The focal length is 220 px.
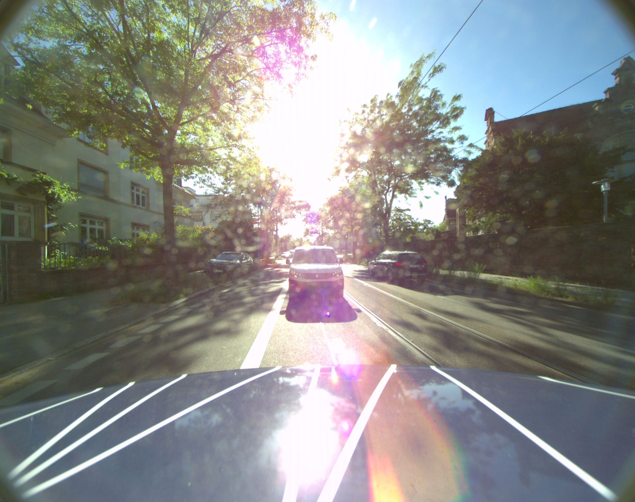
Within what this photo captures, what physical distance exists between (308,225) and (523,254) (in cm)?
6987

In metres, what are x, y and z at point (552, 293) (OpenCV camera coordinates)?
(7.23, 1.22, 6.89)

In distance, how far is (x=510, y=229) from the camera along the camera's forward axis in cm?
1119

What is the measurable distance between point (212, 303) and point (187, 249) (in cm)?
1108

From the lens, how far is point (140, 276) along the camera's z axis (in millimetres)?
11155

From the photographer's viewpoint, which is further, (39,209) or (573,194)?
(573,194)

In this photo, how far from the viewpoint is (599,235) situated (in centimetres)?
790

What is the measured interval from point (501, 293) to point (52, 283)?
15235mm

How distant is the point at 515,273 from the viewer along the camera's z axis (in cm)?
1106

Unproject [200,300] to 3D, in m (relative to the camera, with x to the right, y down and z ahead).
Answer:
(-4.34, 1.73, 8.15)

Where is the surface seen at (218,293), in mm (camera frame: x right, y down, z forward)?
(-4304, 1708, 9598)

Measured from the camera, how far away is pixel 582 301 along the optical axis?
6182 mm

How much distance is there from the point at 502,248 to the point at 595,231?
147 inches

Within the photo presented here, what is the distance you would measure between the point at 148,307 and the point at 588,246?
15313 millimetres

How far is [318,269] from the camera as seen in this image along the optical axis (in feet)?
23.5

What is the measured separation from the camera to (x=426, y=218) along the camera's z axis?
78914 millimetres

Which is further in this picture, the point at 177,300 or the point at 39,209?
the point at 39,209

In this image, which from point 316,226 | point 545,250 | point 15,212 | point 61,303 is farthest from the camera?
point 316,226

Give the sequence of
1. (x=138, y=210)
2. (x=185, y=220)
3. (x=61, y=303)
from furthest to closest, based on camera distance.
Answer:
(x=185, y=220)
(x=138, y=210)
(x=61, y=303)

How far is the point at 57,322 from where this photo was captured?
17.4 ft

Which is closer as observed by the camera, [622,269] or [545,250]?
[622,269]

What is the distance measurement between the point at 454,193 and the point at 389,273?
1295cm

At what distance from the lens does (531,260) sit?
10.3 metres
